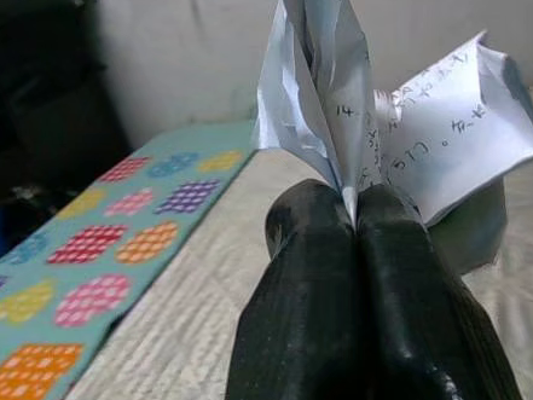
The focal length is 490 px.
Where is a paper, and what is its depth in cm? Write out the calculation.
Location: (440, 137)
Endpoints: (268, 45), (502, 174)
Size in pixels = √((502 − 268)² + (174 − 45)²) = 267 px
Physical size ≈ 6.3 cm
Depth = focal length × physical size / size in pixels = 490 × 6.3 / 267 = 11.6 cm
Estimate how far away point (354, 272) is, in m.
0.068
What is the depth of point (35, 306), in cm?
83.8
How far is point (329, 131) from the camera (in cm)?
10.8
